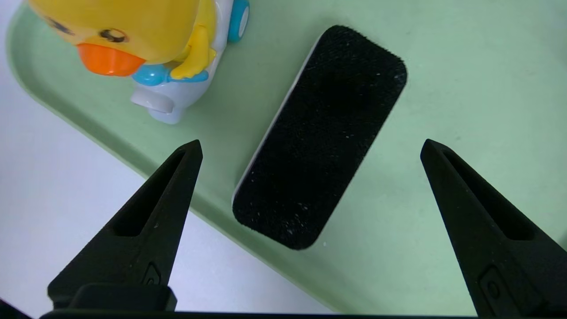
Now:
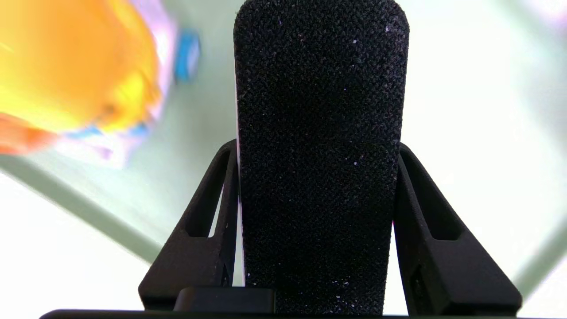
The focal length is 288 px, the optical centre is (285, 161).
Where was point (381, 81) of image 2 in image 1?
moved
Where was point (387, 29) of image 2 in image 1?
moved
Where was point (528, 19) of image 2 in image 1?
out of view
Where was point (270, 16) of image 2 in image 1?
moved
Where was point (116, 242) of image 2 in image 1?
hidden
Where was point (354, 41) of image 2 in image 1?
moved
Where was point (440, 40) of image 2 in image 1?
out of view
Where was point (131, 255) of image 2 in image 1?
hidden
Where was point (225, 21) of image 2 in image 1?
out of view
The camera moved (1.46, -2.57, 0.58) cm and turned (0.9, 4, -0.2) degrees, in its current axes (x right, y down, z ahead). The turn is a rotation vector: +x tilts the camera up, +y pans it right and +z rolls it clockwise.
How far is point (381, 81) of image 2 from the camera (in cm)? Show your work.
Same point in image 1: it moved, so can't triangulate
Estimated depth: about 8.8 cm
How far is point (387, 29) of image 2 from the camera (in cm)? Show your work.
Same point in image 1: it moved, so can't triangulate
Estimated depth: about 8.4 cm
